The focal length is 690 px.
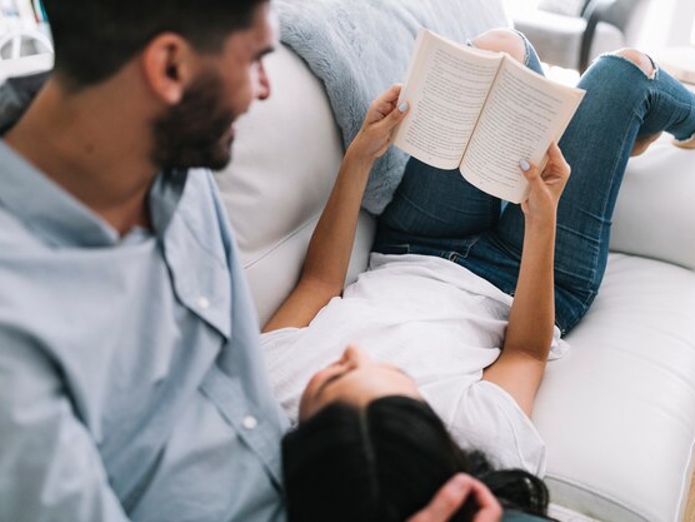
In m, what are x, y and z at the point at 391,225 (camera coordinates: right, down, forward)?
(0.10, -0.08, 1.47)

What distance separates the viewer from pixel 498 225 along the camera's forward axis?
4.70ft

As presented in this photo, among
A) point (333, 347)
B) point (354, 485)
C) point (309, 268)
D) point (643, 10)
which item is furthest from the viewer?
point (643, 10)

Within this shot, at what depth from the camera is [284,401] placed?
1007 millimetres

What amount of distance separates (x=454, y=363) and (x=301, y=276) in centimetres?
35

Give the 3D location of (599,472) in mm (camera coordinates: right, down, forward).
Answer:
(378, 317, 1028)

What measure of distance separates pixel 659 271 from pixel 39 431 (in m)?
1.31

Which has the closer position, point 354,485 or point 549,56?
point 354,485

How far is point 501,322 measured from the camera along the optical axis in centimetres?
124

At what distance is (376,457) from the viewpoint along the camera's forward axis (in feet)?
2.30

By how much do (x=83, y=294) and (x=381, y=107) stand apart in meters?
0.69

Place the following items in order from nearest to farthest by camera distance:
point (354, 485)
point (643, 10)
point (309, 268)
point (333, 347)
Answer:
point (354, 485), point (333, 347), point (309, 268), point (643, 10)

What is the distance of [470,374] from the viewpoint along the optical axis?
110 cm

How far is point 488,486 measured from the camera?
34.4 inches

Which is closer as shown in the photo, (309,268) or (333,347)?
(333,347)

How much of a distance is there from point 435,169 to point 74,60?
34.5 inches

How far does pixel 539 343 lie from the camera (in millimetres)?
1171

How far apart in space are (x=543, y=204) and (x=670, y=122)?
1.63 feet

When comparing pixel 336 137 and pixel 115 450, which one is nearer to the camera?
pixel 115 450

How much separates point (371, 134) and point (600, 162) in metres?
0.47

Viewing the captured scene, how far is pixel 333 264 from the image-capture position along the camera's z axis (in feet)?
4.16

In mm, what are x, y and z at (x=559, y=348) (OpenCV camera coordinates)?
(395, 163, 1277)

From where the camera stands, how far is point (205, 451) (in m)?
0.82
